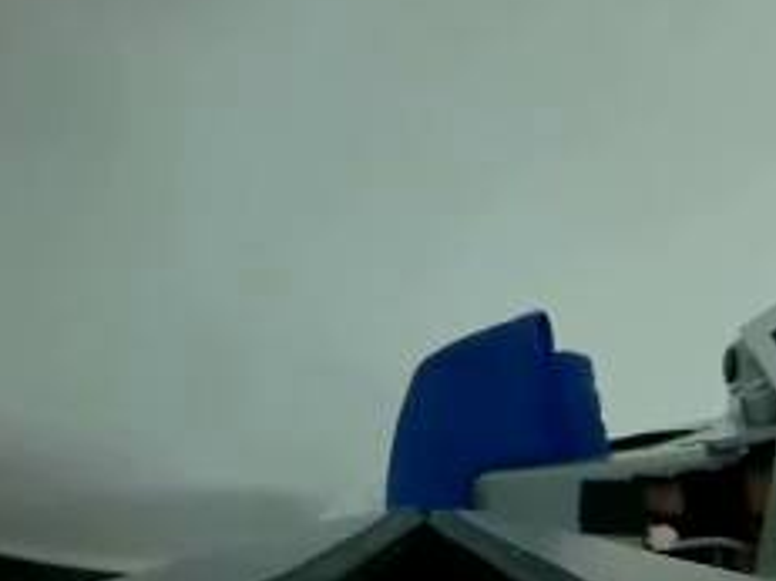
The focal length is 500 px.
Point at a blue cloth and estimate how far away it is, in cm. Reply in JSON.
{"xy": [492, 418], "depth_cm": 22.1}
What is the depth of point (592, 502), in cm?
16.6
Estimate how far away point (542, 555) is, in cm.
8.4
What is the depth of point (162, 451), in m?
0.501
